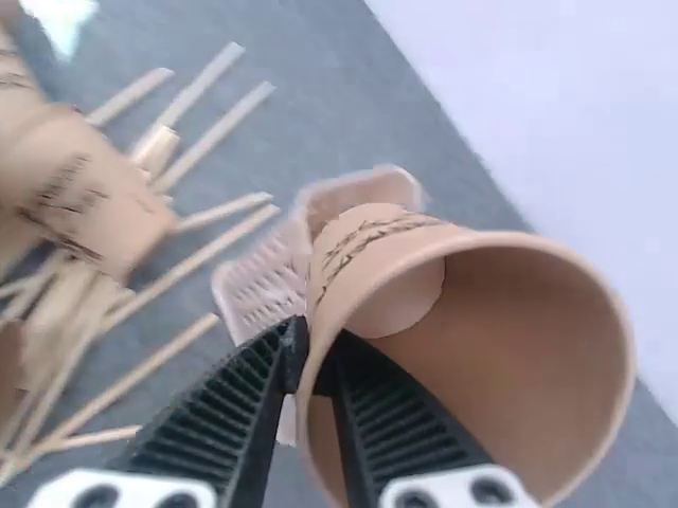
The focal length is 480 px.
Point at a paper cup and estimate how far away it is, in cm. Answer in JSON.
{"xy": [67, 180], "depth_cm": 26.3}
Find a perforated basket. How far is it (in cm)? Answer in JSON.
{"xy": [260, 286], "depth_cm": 27.6}
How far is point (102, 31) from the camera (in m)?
0.359
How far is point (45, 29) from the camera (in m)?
0.339
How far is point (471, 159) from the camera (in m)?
0.534
